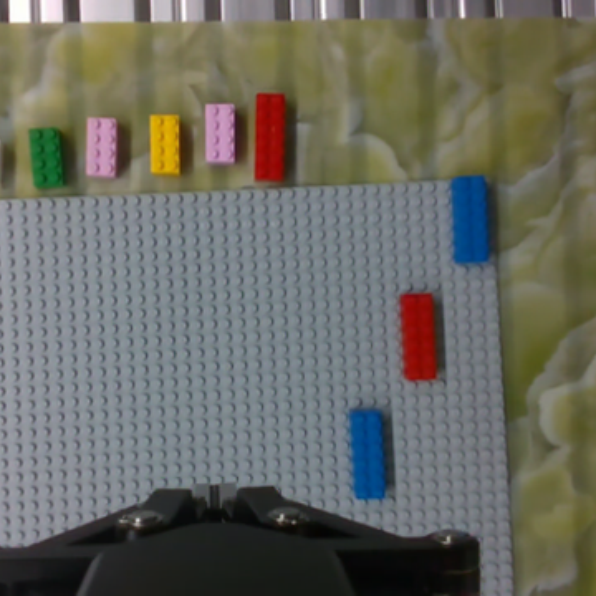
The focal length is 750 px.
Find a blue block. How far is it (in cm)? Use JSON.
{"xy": [366, 421], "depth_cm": 40.7}
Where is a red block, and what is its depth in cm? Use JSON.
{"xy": [418, 303], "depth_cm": 40.8}
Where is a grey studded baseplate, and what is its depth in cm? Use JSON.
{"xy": [90, 350], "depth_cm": 41.4}
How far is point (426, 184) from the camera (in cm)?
42.0
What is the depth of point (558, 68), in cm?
42.6
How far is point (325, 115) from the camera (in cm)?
42.3
